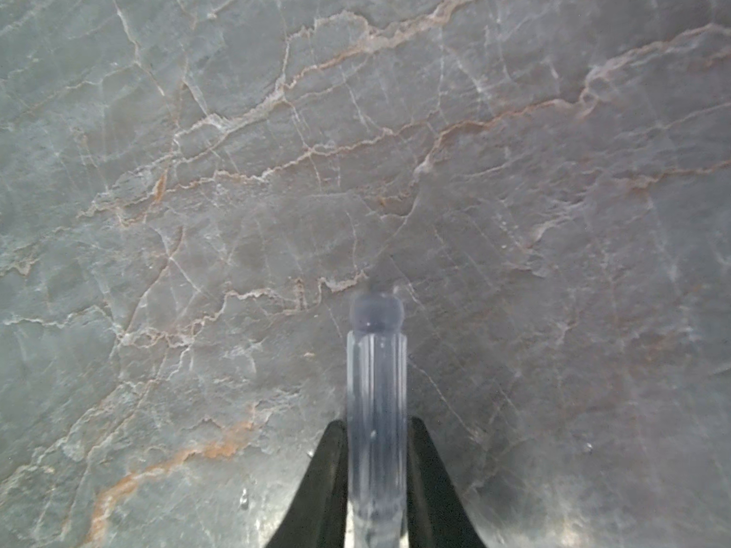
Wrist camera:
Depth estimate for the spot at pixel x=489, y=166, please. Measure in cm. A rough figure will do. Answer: roughly 9 cm
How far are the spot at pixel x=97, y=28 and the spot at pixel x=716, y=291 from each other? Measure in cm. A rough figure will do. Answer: roughly 22 cm
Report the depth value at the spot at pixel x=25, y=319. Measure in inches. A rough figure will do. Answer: roughly 5 in
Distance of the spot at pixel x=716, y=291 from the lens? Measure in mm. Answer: roughly 81 mm
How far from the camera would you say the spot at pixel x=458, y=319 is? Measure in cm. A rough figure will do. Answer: roughly 10 cm
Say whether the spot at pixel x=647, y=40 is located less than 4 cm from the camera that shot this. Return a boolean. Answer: false
